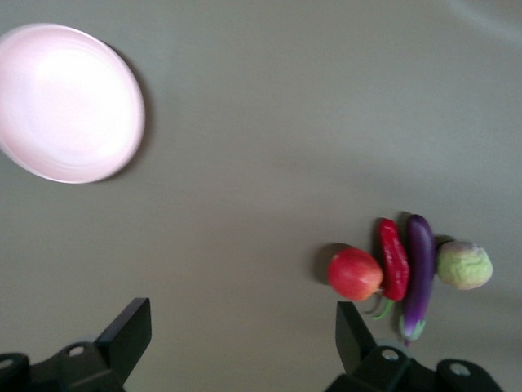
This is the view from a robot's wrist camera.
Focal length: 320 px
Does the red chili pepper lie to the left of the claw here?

No

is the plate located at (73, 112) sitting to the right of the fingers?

No

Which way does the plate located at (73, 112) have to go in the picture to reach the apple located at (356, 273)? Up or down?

Down

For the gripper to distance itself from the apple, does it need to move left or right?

Left

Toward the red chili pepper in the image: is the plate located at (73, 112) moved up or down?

Down

